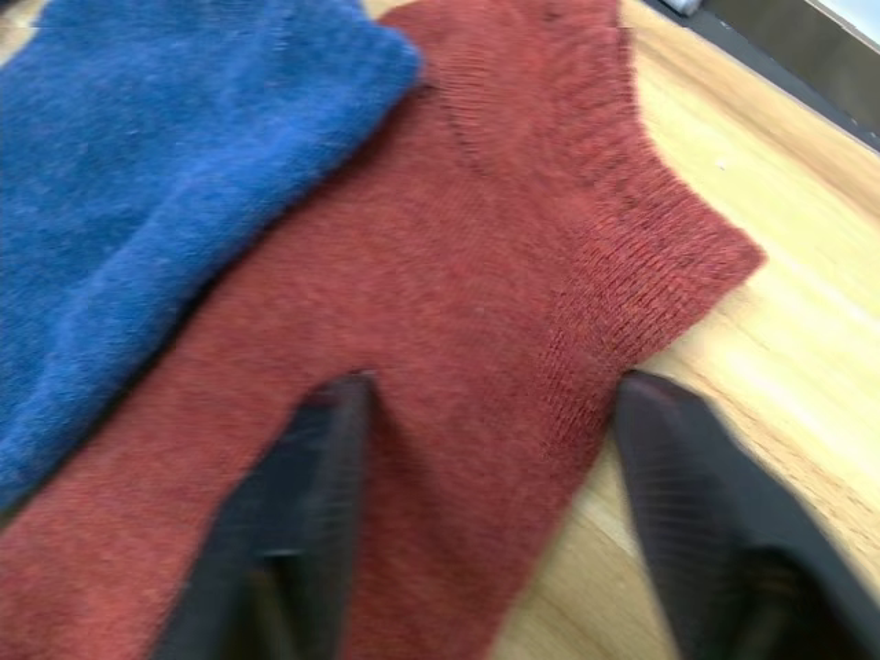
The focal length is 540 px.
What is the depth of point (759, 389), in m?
0.104
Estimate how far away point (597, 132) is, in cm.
10.8
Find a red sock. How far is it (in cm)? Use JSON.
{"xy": [509, 250], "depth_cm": 10.3}
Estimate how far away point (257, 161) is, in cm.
9.9
